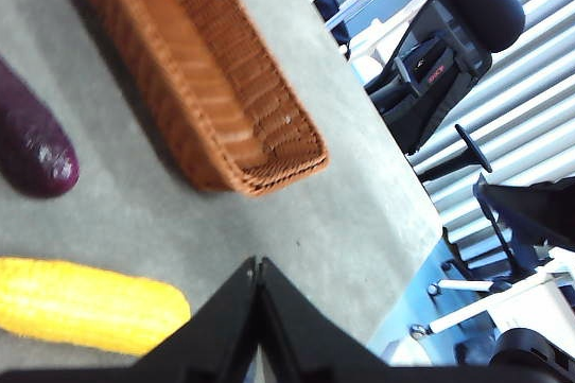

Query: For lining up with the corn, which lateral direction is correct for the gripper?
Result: left
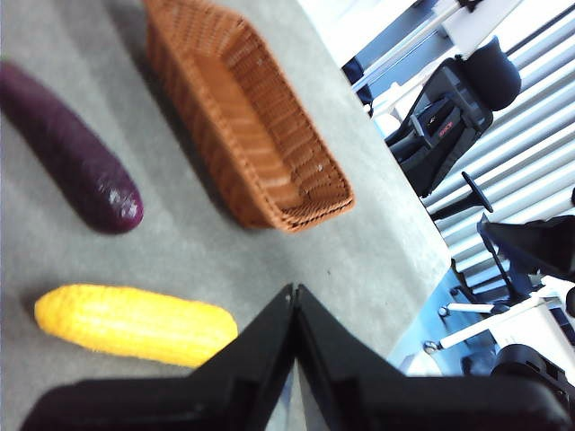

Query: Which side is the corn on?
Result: left
